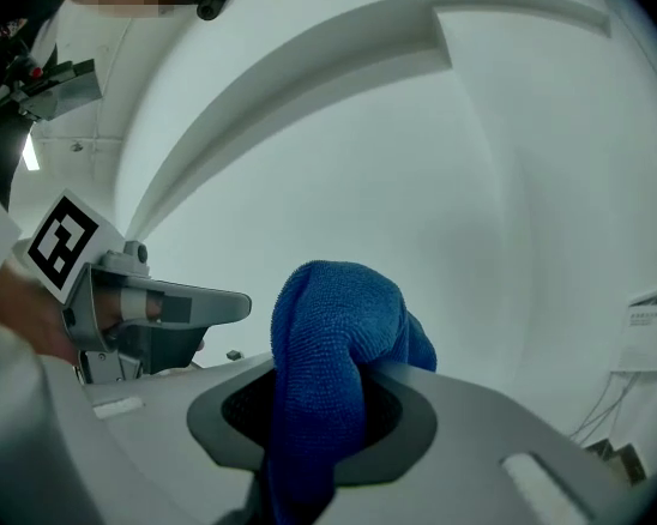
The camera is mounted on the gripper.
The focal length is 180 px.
(1) Check whether point (x=295, y=200) lies at a greater depth than the cloth at (x=329, y=357). Write 1 for yes and 0 for no.
Solution: 1
(2) Quick one: depth of point (x=185, y=272) (centimeters)?
Solution: About 100.6 centimeters
(3) If I'm looking through this camera, how far away is point (x=282, y=161) (centimeters)?
Solution: About 55.8 centimeters
